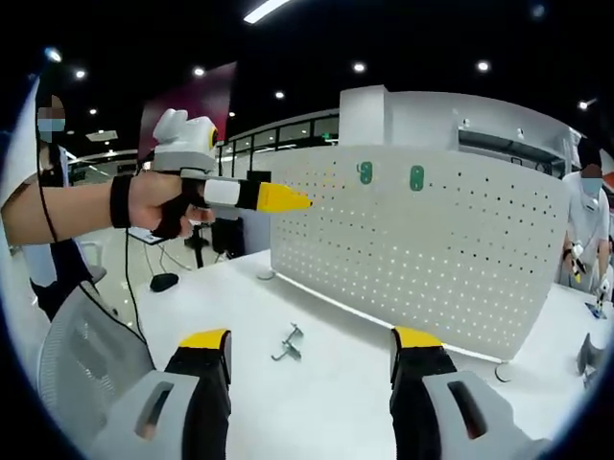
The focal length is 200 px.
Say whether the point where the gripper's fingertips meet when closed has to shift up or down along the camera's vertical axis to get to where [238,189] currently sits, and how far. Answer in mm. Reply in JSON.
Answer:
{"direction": "up", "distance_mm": 98}

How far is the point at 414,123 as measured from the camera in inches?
85.98

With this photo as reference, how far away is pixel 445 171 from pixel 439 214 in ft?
0.249

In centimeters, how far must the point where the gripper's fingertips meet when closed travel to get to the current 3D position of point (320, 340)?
27.2

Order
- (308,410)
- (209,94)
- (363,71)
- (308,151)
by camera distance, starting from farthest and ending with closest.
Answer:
(363,71), (209,94), (308,151), (308,410)

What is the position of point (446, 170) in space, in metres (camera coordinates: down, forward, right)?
(-0.113, 0.272, 0.230)

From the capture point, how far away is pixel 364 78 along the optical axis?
2.411m

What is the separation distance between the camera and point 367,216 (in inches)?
15.37

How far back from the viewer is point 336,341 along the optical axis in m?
0.356

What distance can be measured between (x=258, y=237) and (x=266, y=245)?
156 millimetres

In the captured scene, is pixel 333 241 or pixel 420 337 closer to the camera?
pixel 420 337

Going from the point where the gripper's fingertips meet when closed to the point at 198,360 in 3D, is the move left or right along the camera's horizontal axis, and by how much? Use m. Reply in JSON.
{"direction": "left", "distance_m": 0.061}

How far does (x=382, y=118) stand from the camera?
2.243m

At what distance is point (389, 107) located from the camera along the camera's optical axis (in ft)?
7.507

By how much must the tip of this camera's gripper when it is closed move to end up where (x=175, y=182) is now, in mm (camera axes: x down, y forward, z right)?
(-112, 42, -149)

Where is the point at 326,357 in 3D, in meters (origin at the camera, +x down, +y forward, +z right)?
(0.214, 0.314, 0.030)

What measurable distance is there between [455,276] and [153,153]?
1.620ft

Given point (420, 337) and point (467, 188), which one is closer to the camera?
point (420, 337)

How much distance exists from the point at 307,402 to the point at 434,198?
0.382m

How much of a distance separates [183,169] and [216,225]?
273.7cm

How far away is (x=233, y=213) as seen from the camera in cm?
20.9

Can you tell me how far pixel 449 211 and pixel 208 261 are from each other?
277.1 cm

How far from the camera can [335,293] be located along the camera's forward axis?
48.1 centimetres

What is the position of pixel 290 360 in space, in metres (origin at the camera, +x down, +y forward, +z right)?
(0.214, 0.304, -0.034)

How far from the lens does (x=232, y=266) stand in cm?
65.6

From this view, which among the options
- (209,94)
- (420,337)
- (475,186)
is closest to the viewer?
(420,337)

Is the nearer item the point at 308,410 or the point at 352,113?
the point at 308,410
